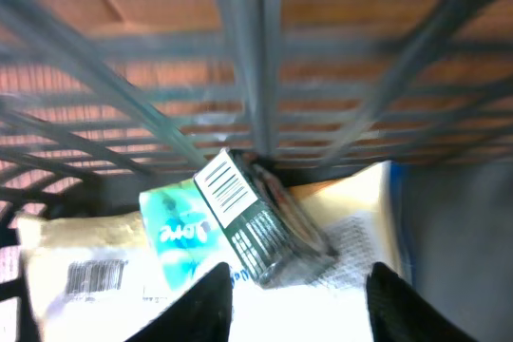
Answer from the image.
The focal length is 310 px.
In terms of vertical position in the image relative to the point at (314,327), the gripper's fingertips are further up.
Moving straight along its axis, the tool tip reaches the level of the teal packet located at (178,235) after 2 inches.
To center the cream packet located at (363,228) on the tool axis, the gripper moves 1 inch to the right and 1 inch down.
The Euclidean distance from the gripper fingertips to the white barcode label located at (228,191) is 2 inches.
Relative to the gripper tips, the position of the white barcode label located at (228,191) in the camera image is higher.
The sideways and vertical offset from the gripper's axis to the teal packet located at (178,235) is 2 inches to the left and 1 inch down.
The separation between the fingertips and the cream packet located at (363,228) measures 3 inches.
